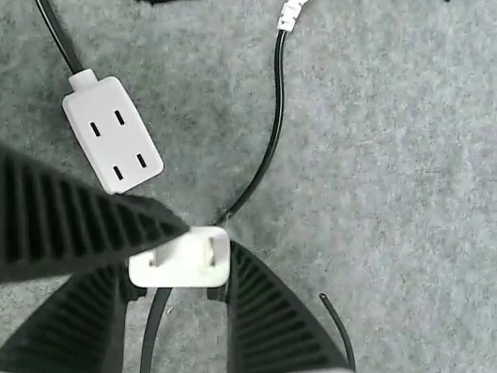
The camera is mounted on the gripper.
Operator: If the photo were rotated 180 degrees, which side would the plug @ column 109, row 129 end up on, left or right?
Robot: Right.
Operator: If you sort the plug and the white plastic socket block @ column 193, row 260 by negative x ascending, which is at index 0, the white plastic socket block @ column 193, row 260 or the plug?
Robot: The white plastic socket block.
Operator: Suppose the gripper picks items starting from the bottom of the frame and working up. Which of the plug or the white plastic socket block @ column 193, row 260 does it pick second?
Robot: The plug.
